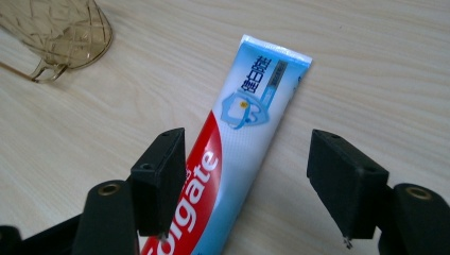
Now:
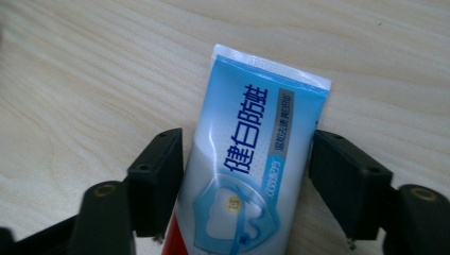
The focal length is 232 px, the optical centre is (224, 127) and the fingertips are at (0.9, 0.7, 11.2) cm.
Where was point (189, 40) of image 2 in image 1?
[222, 37]
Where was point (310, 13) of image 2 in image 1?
[296, 21]
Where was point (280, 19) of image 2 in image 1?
[278, 25]
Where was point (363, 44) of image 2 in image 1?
[329, 38]
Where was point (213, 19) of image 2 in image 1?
[238, 26]
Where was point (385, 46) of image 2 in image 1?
[343, 39]
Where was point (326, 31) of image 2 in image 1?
[306, 31]
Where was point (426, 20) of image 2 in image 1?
[370, 25]
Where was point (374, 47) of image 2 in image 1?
[336, 39]
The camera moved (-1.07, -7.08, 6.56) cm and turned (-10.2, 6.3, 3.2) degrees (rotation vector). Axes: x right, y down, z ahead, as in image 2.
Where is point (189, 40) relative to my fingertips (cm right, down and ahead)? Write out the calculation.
Match in image 1: (222, 37)
Lens distortion: small
With the camera's turn undone = (222, 37) rotated by (10.2, -6.3, -3.2) degrees = (188, -15)
Parallax in y = -15 - 40 = -55 px
Pixels from centre = -15 - 127 = -142 px
Depth = (focal length * move down - pixels from centre * move ahead) / parallax = (232 * (-7.08) - (-142) * 6.56) / (-55) = (-1642.56 - (-931.52)) / (-55) = -711.04 / (-55) = 12.9 cm
Right of the camera = (x - centre x) * depth / focal length = (189 - 224) * 12.9 / 232 = -1.9 cm
Down from the camera = (y - centre y) * depth / focal length = (40 - 127) * 12.9 / 232 = -4.8 cm
From the fingertips = (right, down, depth) - fingertips = (-1.9, -4.8, 12.9) - (0.9, 0.7, 11.2) = (-2.8, -5.5, 1.7) cm
Would the fingertips close on that exact spot? no
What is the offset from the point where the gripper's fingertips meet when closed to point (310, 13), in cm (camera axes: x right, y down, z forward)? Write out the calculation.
Match in image 1: (296, 21)
Lens distortion: small
With the camera's turn undone = (296, 21) rotated by (10.2, -6.3, -3.2) degrees = (267, -34)
Parallax in y = -34 - 13 = -47 px
Pixels from centre = -34 - 127 = -161 px
Depth = (focal length * move down - pixels from centre * move ahead) / parallax = (232 * (-7.08) - (-161) * 6.56) / (-47) = (-1642.56 - (-1056.16)) / (-47) = -586.4 / (-47) = 12.5 cm
Right of the camera = (x - centre x) * depth / focal length = (310 - 224) * 12.5 / 232 = 4.6 cm
Down from the camera = (y - centre y) * depth / focal length = (13 - 127) * 12.5 / 232 = -6.1 cm
From the fingertips = (right, down, depth) - fingertips = (4.6, -6.1, 12.5) - (0.9, 0.7, 11.2) = (3.7, -6.8, 1.3) cm
Would the fingertips close on that exact spot? no
